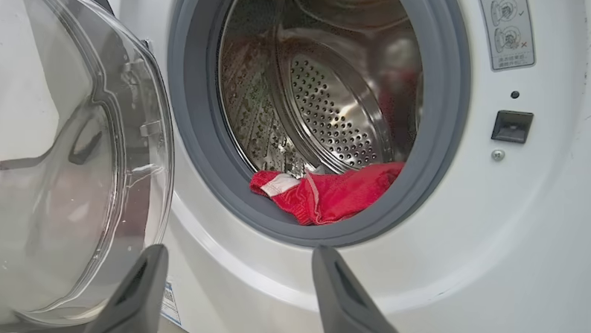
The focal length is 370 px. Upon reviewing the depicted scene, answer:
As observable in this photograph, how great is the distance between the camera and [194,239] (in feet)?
1.65

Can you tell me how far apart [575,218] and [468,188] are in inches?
2.73

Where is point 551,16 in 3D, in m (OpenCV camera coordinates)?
(0.153, -0.090, 0.253)

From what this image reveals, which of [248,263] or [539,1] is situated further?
[248,263]

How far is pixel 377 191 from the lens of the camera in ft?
1.32

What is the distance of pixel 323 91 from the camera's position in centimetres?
71.6

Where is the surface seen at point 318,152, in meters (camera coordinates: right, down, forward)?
(0.041, -0.027, 0.743)

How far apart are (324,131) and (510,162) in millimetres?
457

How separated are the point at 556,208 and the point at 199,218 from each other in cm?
38.6

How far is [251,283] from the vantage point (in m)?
0.47

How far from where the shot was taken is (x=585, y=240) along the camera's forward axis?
27.1cm

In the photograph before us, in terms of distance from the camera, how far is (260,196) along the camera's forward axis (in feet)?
1.56

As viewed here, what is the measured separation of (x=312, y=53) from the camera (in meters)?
0.70

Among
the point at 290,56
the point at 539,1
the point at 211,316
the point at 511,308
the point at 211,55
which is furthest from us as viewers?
the point at 290,56

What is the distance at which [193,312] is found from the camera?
0.58m

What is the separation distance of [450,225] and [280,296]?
0.720ft

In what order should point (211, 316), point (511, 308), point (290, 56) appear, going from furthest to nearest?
1. point (290, 56)
2. point (211, 316)
3. point (511, 308)

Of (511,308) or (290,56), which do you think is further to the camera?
(290,56)

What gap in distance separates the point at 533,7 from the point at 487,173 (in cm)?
11.5

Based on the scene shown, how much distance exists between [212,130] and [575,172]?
0.37 meters

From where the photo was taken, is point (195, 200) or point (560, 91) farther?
point (195, 200)

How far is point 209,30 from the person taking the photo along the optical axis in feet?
1.42

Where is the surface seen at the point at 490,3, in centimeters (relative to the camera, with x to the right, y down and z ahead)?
(12.5, -10.6, 26.8)
